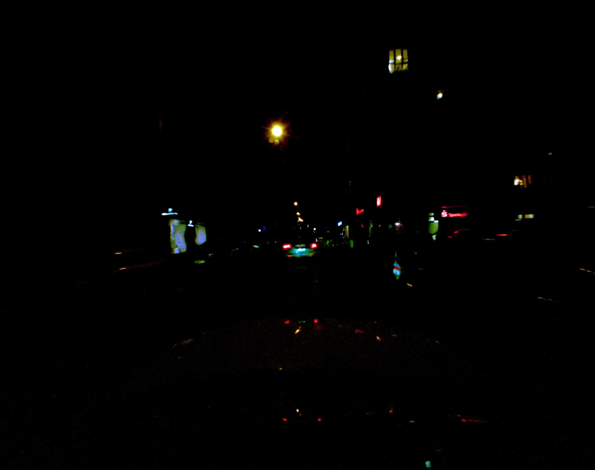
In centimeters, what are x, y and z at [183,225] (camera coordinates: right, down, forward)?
(-924, -63, 1739)

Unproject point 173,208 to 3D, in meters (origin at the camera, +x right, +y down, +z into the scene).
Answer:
(-8.30, -1.58, 14.42)

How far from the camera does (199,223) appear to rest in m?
20.7

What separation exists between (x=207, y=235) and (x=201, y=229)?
0.83 metres

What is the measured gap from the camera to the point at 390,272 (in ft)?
17.3

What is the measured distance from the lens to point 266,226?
182ft

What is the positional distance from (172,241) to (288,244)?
1071 centimetres

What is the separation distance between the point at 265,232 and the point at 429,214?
35.3m

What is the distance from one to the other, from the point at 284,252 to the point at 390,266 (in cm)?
718

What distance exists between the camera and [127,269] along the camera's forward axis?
5.69 metres

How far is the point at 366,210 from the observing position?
24.3 meters

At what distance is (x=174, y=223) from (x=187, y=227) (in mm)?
932

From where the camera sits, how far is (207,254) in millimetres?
11683

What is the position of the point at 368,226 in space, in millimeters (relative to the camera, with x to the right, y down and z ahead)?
(9055, -1017, 30274)

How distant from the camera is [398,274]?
17.2 ft

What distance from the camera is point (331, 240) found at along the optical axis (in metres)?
26.3

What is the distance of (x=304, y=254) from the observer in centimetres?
1174
